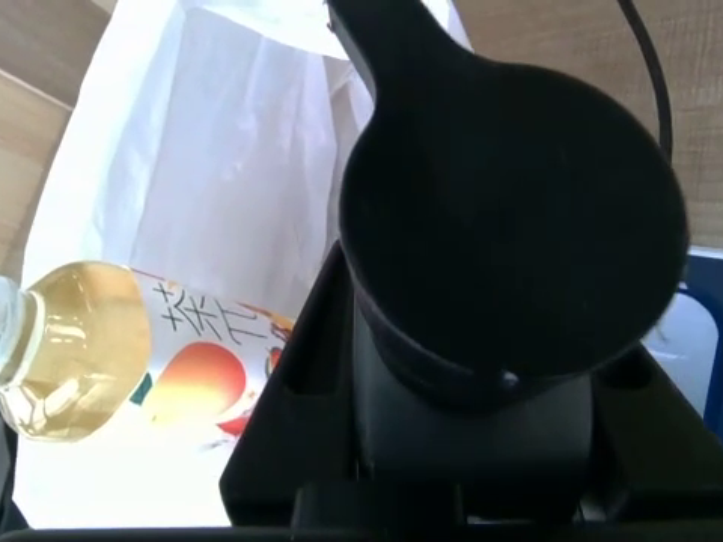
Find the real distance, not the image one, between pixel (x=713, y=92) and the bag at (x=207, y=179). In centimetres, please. I'd say 27.6 cm.
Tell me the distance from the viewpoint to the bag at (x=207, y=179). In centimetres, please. Somewhere near 31.6 cm.
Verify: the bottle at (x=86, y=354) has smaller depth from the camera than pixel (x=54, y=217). yes
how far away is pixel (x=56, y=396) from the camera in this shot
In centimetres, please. It's about 17.9 cm away.
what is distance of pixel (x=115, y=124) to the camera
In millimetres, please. Around 284 mm.
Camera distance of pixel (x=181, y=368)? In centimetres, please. Depth: 19.8 cm.
